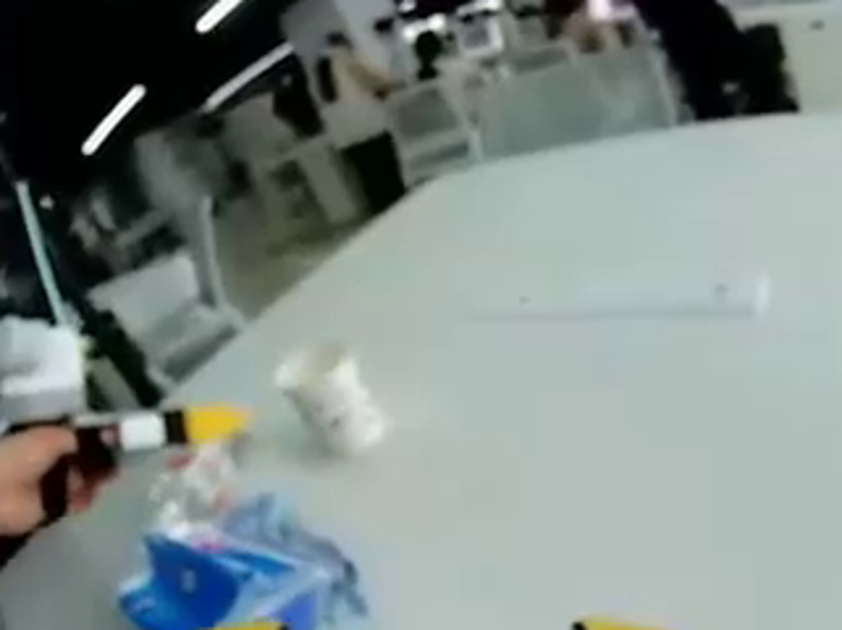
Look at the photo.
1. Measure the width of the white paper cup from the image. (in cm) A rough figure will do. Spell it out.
six centimetres
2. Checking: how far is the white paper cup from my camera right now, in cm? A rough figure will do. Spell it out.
forty-two centimetres
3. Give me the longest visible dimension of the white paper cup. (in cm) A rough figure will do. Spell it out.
ten centimetres
